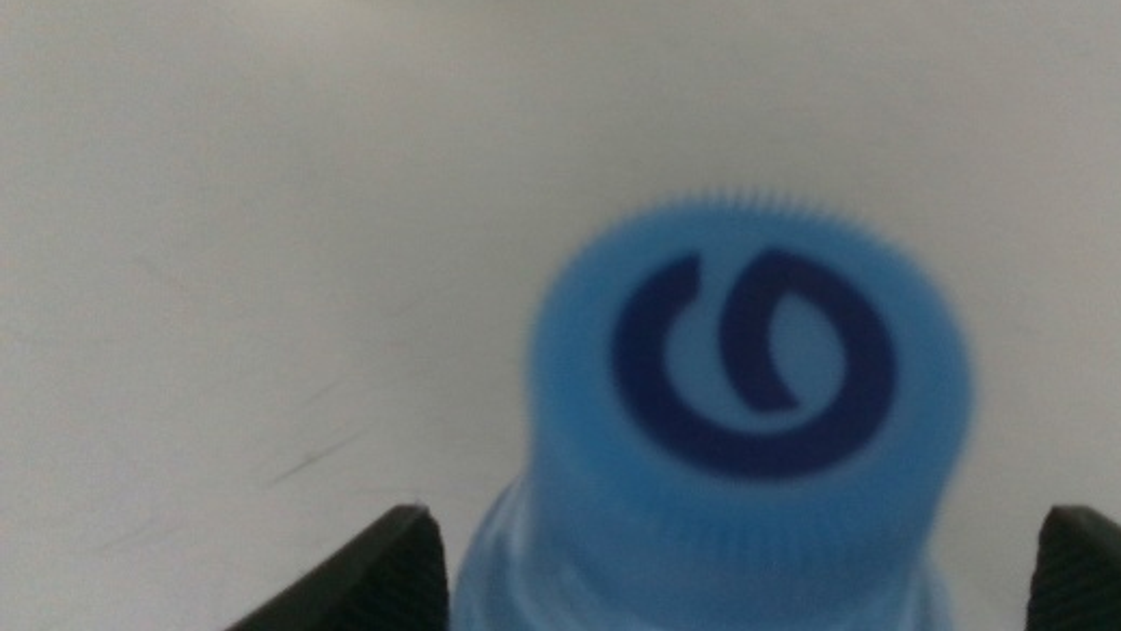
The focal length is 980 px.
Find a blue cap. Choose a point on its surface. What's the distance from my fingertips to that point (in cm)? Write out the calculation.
Where the fingertips would meet: pixel (745, 569), depth ≈ 11.9 cm
Blue cap: pixel (750, 385), depth ≈ 27.3 cm
Forward = object depth - fingertip depth = 27.3 - 11.9 = 15.4 cm
Right of the fingertips ≈ 1.0 cm
Down from the fingertips ≈ -1.0 cm
Total distance = √(forward² + right² + down²) = √(15.4² + 1.0² + (-1.0)²) = 15.5 cm
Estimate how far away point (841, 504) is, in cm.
25.1
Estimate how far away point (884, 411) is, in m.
0.266
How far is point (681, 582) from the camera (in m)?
0.238
